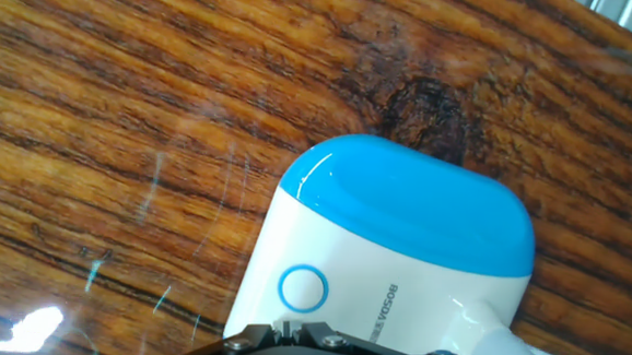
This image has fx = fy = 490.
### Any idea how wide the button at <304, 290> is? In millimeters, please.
26 mm, roughly.

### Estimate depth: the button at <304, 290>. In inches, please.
About 10.1 in from the camera.

